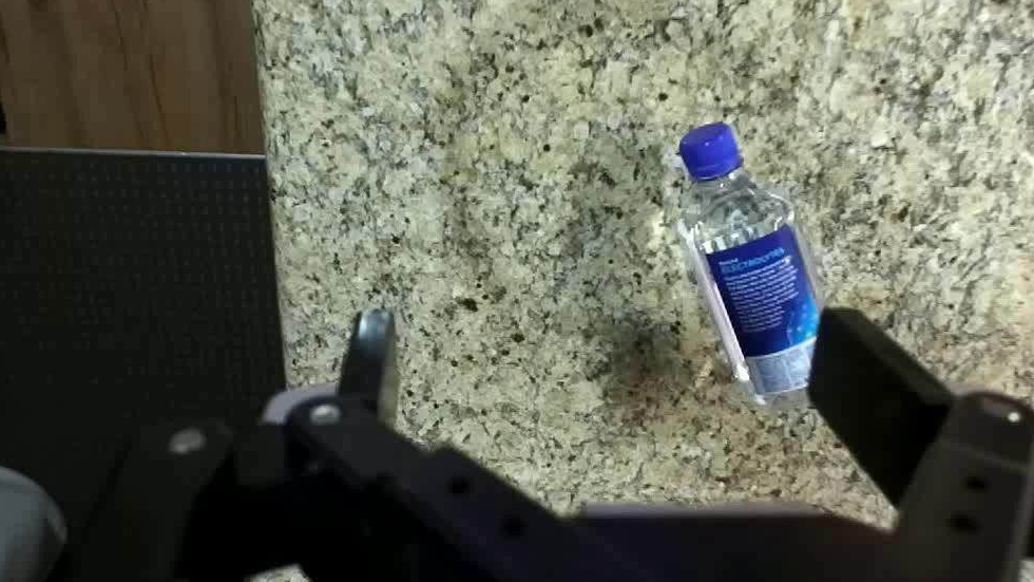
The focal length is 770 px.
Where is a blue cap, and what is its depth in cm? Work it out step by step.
Position in the image: (711, 157)
Edge pixels: (683, 159), (735, 143)
Size in pixels = sqrt((735 - 683)^2 + (159 - 143)^2) = 54 px
Physical size: about 2.9 cm
Distance from the camera = focal length * physical size / size in pixels = 770 * 2.9 / 54 = 41.4 cm
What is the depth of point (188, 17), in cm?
132.6
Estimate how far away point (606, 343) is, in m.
0.53
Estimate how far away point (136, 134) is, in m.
1.41
